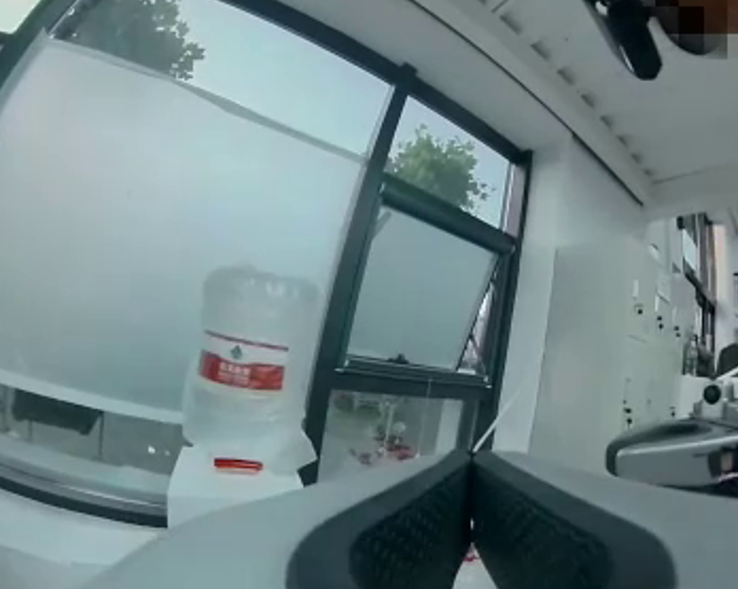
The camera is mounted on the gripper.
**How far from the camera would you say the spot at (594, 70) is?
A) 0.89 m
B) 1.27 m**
B

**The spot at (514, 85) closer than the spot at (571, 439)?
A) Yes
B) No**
B

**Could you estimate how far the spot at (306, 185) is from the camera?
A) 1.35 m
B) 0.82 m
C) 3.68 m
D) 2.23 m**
A

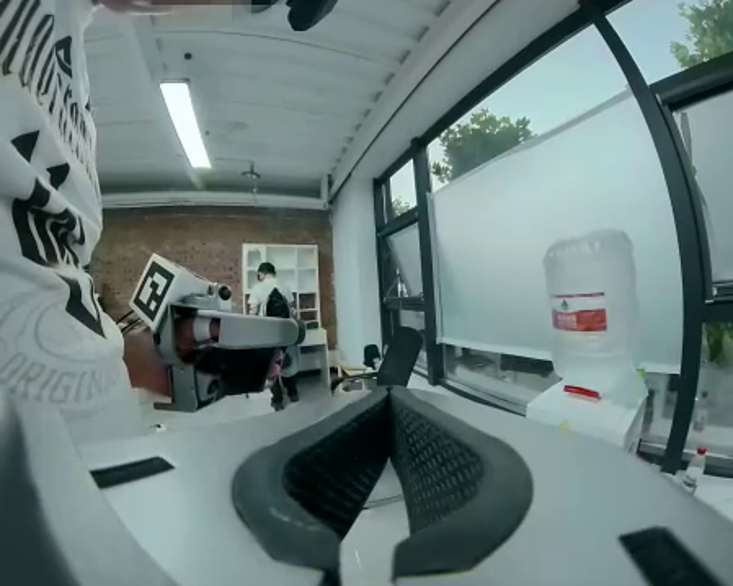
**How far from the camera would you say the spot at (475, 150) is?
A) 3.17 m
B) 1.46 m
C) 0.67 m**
B

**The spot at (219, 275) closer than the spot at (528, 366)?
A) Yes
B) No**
B

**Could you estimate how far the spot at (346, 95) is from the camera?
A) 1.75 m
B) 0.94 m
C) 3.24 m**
A

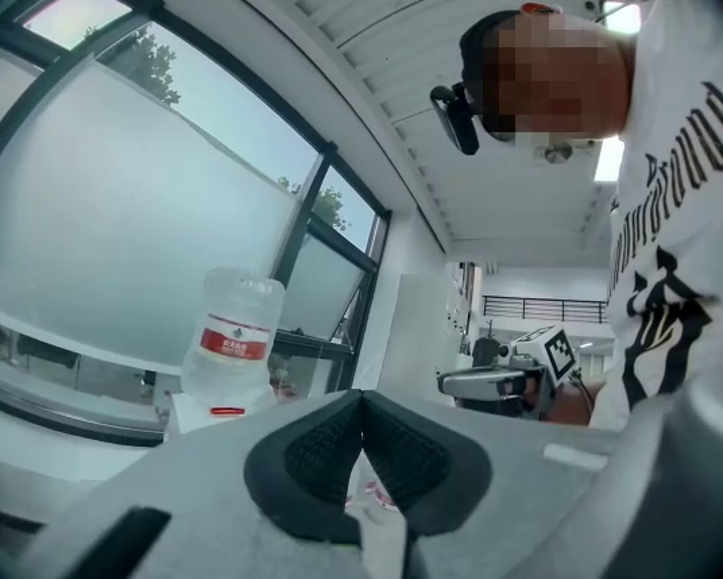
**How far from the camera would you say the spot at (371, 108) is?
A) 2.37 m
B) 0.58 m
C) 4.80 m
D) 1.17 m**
D

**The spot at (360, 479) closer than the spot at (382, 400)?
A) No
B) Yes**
A

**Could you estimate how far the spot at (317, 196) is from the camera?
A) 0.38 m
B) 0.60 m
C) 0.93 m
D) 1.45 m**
D

